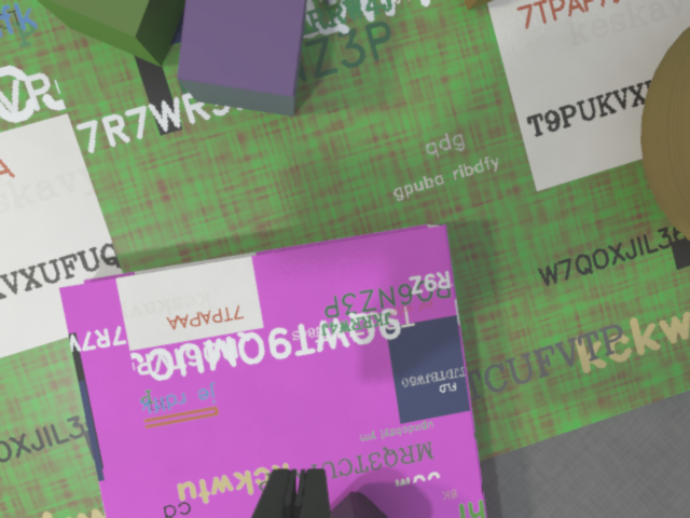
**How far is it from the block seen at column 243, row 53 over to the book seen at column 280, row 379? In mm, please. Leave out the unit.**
115

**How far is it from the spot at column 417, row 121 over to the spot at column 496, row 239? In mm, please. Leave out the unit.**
59

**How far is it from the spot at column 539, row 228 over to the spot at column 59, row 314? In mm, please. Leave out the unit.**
199

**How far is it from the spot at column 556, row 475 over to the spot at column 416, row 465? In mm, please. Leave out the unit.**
77

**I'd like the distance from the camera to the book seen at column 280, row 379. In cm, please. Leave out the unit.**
20.6

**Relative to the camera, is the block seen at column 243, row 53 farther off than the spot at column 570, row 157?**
no

